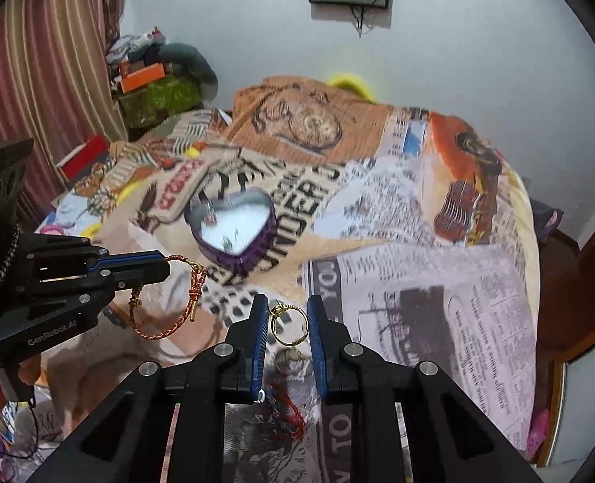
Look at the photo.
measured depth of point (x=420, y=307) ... 8.1 in
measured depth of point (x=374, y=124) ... 23.3 in
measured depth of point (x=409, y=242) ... 9.7 in
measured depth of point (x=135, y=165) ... 28.3 in
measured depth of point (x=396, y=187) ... 13.2 in
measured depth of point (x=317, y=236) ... 11.2 in
